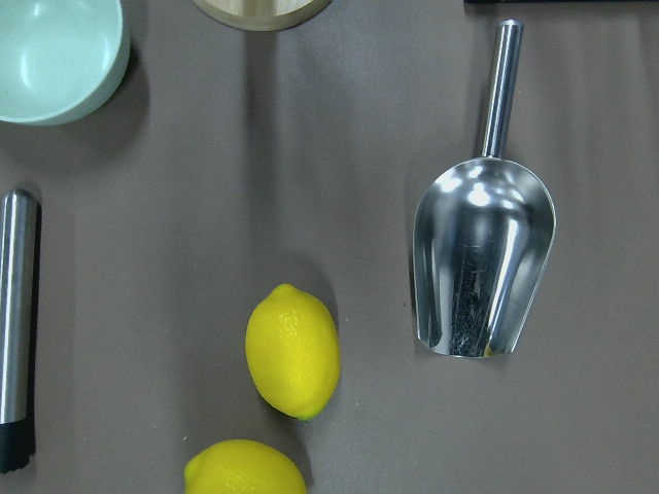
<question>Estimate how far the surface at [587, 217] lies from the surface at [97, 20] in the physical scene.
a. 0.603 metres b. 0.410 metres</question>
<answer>b.</answer>
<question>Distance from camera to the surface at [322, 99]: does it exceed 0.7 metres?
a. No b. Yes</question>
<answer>a.</answer>
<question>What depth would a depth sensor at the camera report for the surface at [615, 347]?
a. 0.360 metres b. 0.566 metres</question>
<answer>a.</answer>
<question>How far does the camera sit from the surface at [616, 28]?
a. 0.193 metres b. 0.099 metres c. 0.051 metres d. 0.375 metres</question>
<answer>d.</answer>
